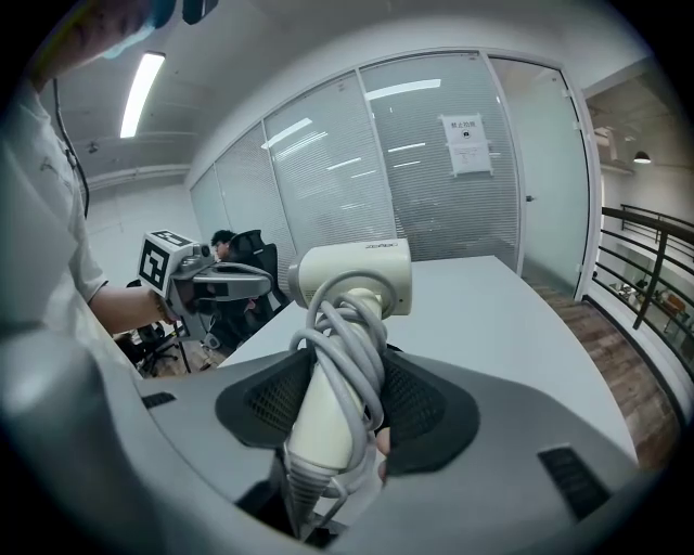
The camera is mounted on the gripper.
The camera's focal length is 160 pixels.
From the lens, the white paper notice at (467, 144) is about 86.2 centimeters away.
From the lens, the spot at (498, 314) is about 37.4 centimeters away.
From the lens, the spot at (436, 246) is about 125.7 centimeters away.
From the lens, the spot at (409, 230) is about 128.3 centimeters away.
